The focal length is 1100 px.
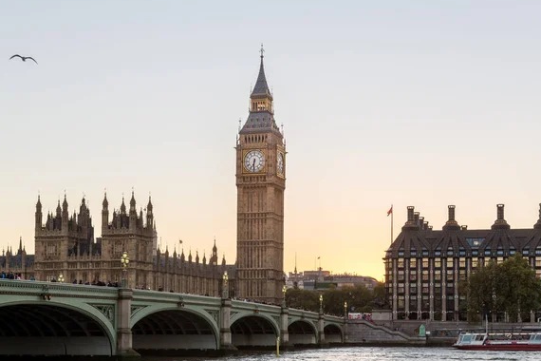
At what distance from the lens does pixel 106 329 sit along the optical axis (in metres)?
75.0

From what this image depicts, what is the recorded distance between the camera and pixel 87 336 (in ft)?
257

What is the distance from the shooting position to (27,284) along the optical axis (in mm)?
65534

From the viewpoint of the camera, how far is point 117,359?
75834mm

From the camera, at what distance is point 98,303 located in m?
74.1

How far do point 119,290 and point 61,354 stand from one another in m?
7.35

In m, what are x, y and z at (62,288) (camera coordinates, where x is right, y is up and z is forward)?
(-13.06, -6.75, 69.10)

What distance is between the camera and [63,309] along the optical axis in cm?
7228

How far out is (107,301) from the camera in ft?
247

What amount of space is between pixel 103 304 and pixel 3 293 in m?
12.2

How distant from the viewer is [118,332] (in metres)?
76.2

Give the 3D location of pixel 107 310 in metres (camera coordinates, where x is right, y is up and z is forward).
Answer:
(-11.20, -8.91, 75.84)

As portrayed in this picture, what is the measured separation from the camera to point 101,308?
75.0m

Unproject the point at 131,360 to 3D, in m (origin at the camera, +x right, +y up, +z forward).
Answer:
(-9.65, -12.49, 76.52)

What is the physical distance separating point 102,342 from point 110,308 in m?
3.11
